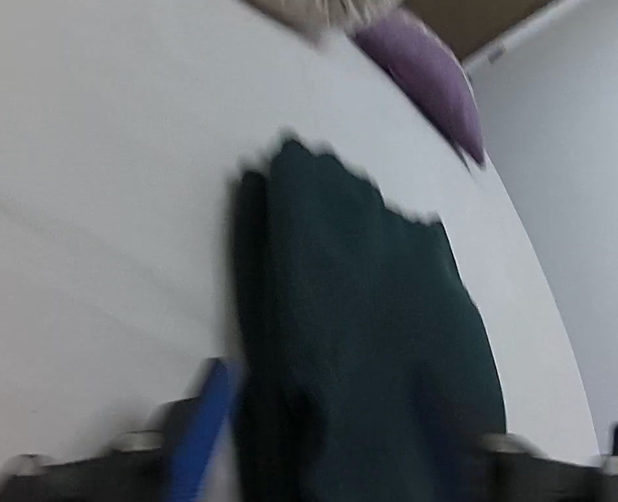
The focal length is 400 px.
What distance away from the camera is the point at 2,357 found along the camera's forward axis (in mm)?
106

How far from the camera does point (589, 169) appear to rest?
1.657m

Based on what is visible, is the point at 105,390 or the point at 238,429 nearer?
the point at 105,390

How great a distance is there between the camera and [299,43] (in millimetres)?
481

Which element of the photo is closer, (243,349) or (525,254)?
(243,349)

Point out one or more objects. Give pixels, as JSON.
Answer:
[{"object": "folded dark green garment", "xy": [359, 331]}]

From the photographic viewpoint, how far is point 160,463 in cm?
6.9

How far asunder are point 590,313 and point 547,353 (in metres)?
1.101

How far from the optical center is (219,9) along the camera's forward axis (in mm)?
366

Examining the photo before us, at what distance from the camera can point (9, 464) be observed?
0.089m

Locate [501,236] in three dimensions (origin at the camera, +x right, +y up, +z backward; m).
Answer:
(0.403, 0.032, -0.770)

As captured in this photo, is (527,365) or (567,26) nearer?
(527,365)

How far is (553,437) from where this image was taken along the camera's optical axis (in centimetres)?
46.7

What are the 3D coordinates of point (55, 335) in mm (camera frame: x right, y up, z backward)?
(-95, -31, -126)

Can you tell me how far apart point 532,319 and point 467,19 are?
2.613m

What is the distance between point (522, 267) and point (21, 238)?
0.889 metres

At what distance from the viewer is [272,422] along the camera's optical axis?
16.0cm

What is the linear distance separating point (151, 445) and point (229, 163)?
0.675 feet
